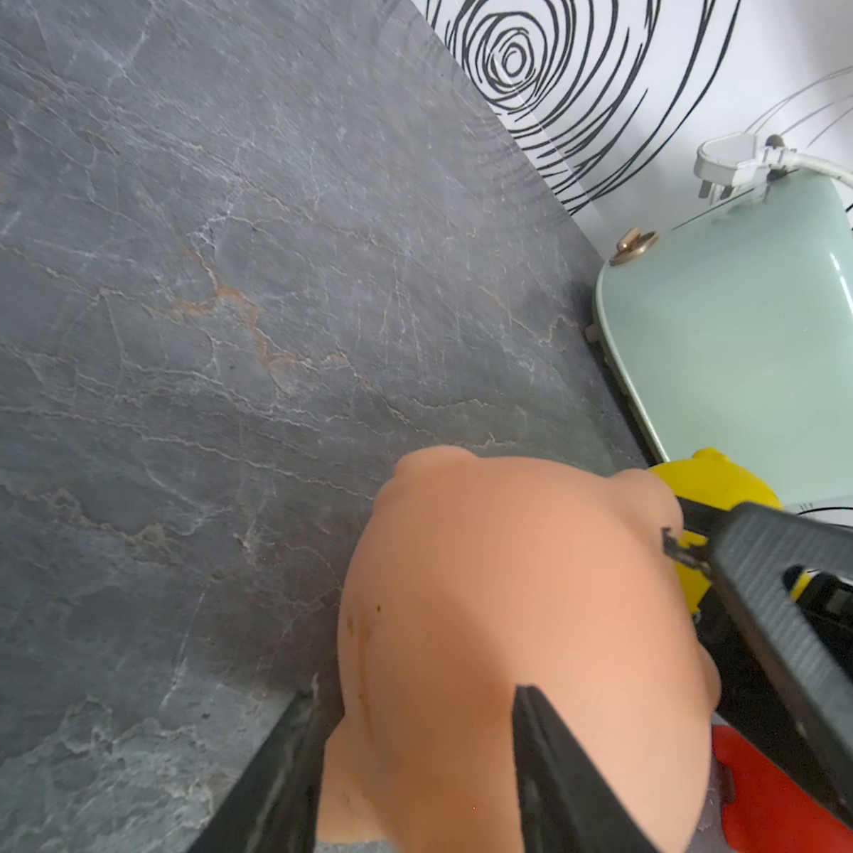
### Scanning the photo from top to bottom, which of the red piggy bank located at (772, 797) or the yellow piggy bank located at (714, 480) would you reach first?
the yellow piggy bank

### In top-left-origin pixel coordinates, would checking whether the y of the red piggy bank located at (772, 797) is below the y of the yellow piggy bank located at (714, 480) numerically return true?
no

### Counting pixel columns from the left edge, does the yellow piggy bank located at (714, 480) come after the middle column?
yes

